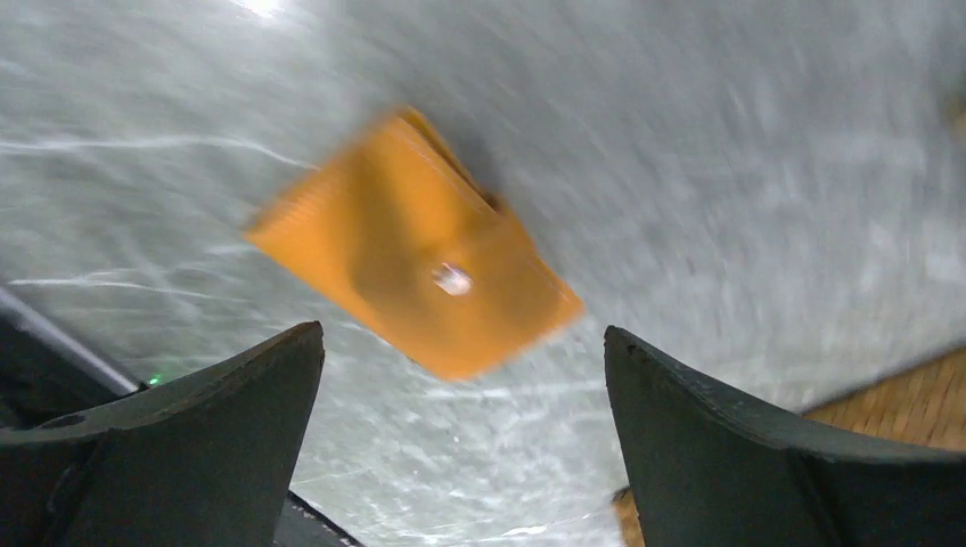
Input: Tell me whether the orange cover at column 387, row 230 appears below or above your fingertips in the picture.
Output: above
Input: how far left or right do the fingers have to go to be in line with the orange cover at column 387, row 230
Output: 2.4 cm to the left
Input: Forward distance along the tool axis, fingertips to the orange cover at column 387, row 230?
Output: 2.7 cm
